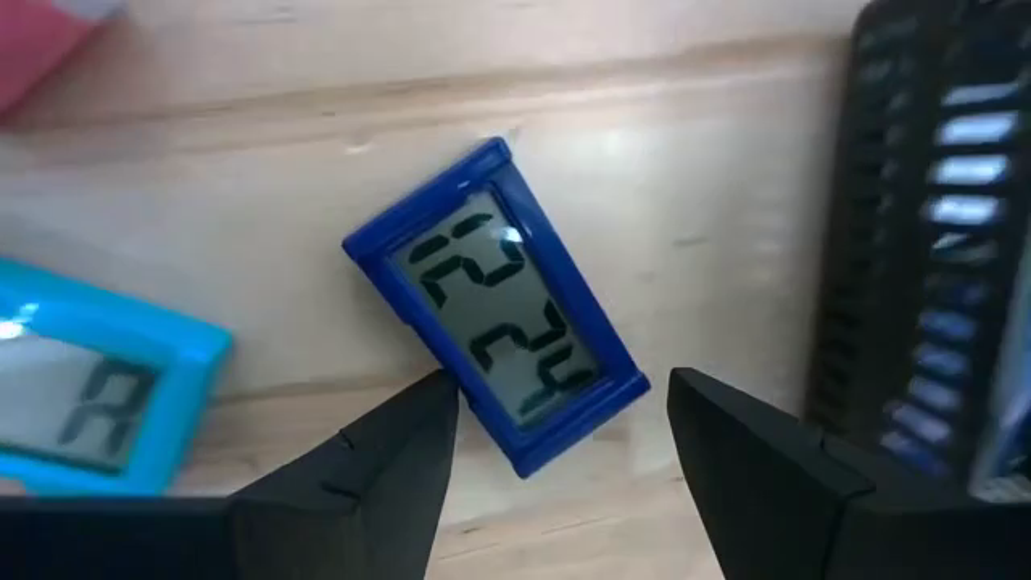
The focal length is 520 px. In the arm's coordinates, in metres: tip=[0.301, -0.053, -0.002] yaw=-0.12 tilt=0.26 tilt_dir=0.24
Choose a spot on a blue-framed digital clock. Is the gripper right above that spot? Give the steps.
Blue-framed digital clock: at (463, 258)
Where the gripper would land: (566, 383)
Offset right in the picture ≈ -0.021 m
Offset up in the picture ≈ 0.027 m
Picture right, in the arm's axes = (cos(yaw), sin(yaw)) = (cos(-0.12), sin(-0.12)) = (0.993, -0.120)
Picture up, in the arm's axes = (-sin(yaw), cos(yaw)) = (0.120, 0.993)
Move = offset right × picture right + offset up × picture up = -0.021 × (0.993, -0.120) + 0.027 × (0.120, 0.993) = (-0.018, 0.029) m
New position = tip + move = (0.301, -0.053) + (-0.018, 0.029) = (0.283, -0.024) m
Length of the move = √((-0.018)² + 0.029²) = 0.034 m
Lined up (within 0.02 m)? 0.034 ≥ 0.02, so no
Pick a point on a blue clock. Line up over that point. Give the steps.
Blue clock: at (108, 361)
Where the gripper would land: (566, 383)
Offset right in the picture ≈ -0.083 m
Offset up in the picture ≈ 0.013 m
Picture right, in the arm's axes = (cos(yaw), sin(yaw)) = (cos(-0.12), sin(-0.12)) = (0.993, -0.120)
Picture up, in the arm's axes = (-sin(yaw), cos(yaw)) = (0.120, 0.993)
Move = offset right × picture right + offset up × picture up = -0.083 × (0.993, -0.120) + 0.013 × (0.120, 0.993) = (-0.081, 0.023) m
New position = tip + move = (0.301, -0.053) + (-0.081, 0.023) = (0.220, -0.030) m
Length of the move = √((-0.081)² + 0.023²) = 0.084 m
Already lined up (within 0.02 m)? 0.084 ≥ 0.02, so no
